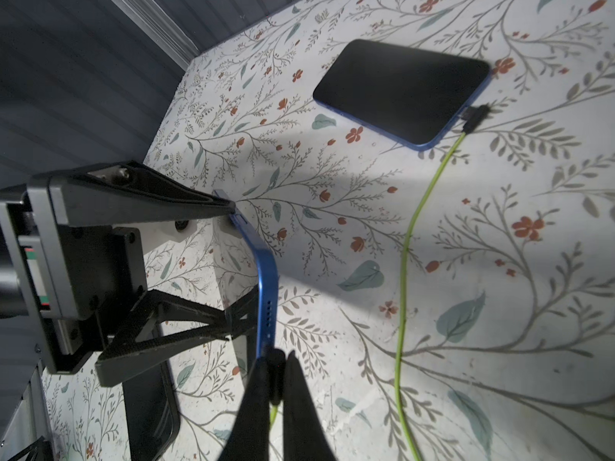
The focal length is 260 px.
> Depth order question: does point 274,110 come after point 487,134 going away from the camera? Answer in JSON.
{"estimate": true}
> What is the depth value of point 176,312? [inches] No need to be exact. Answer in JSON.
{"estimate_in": 7}
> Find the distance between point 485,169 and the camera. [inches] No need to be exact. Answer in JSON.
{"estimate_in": 7}
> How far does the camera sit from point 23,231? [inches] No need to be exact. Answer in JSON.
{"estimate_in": 4}
